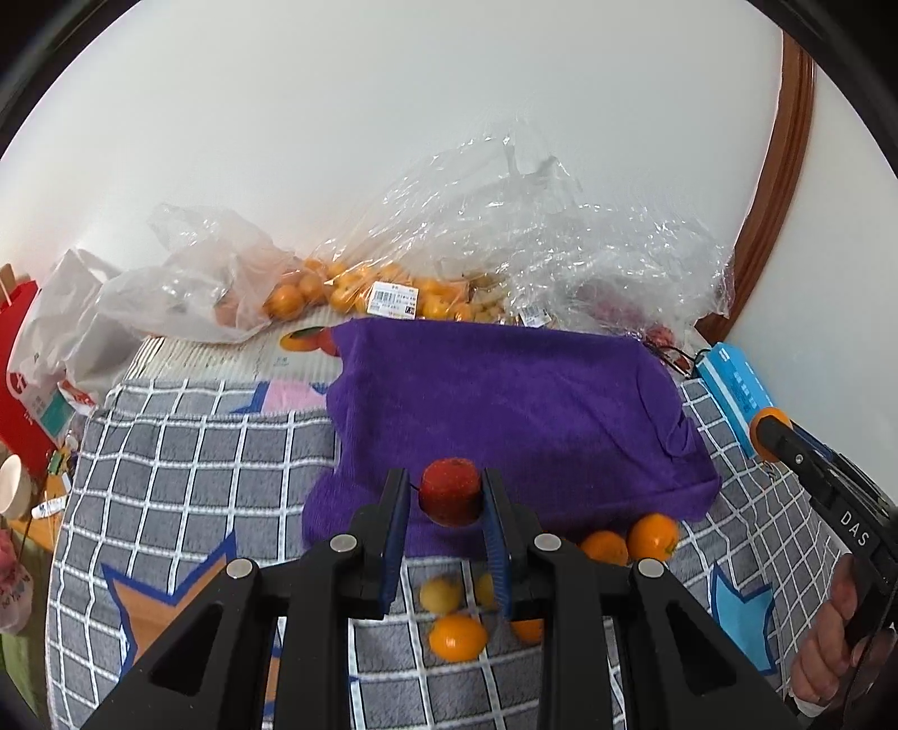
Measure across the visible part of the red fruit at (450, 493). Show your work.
Physical size: about 2.4 cm
Endpoints: (450, 458), (450, 527)
Apparent size = 527 - 458 = 69 px
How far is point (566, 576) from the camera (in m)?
0.063
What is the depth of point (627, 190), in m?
0.386
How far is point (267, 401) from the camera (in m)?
0.277
